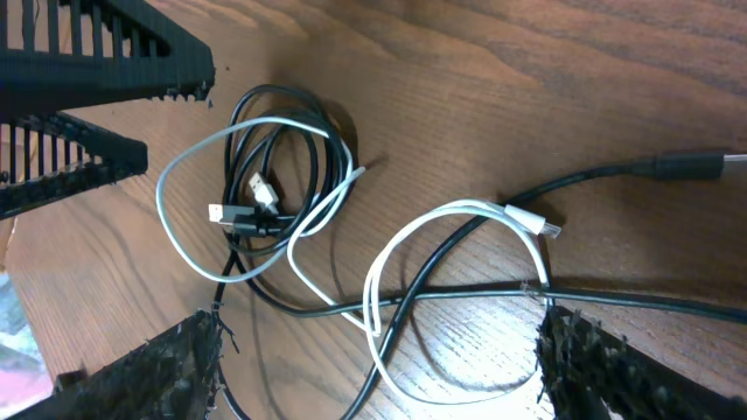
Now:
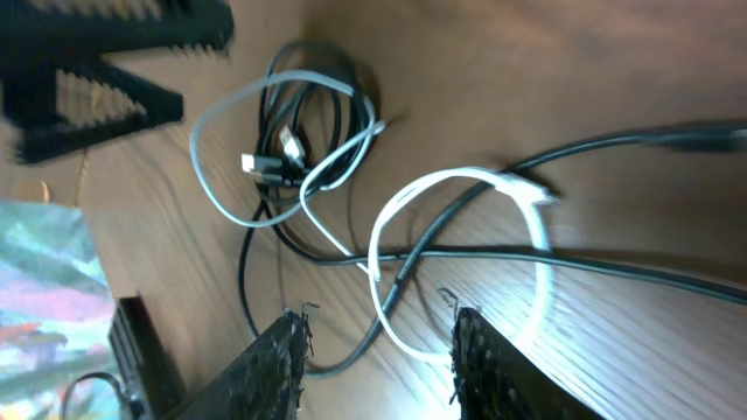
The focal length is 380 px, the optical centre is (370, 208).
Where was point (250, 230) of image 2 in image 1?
[220, 284]
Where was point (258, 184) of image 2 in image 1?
[228, 235]
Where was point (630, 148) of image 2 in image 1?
[617, 178]
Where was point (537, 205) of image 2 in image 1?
[535, 238]
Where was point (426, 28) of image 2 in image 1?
[400, 70]
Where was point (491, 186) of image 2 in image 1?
[488, 220]
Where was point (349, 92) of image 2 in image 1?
[325, 134]
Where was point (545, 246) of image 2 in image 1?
[545, 280]
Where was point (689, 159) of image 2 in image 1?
[674, 186]
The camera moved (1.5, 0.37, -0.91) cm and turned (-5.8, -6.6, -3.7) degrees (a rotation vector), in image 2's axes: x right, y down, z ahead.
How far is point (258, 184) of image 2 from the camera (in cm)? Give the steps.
Same point in image 1: (228, 235)
Lens distortion: small
With the camera's turn undone = (228, 235) rotated by (5.8, 6.6, 3.7) degrees = (276, 189)
Shift in x = 276 - 258 = 18 px
Pixels from centre = 276 - 370 = -94 px
Depth = (focal length * move right - pixels from centre * move ahead) / shift = (380 * 1.5 - (-94) * (-0.91)) / 18 = (570 - 85.54) / 18 = 484.46 / 18 = 26.9 cm
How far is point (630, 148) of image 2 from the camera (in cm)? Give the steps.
Same point in image 1: (617, 178)
Lens distortion: small
With the camera's turn undone = (617, 178) rotated by (5.8, 6.6, 3.7) degrees = (691, 154)
Shift in x = 691 - 630 = 61 px
Pixels from centre = 691 - 370 = 321 px
Depth = (focal length * move right - pixels from centre * move ahead) / shift = (380 * 1.5 - 321 * (-0.91)) / 61 = (570 - (-292.11)) / 61 = 862.11 / 61 = 14.1 cm
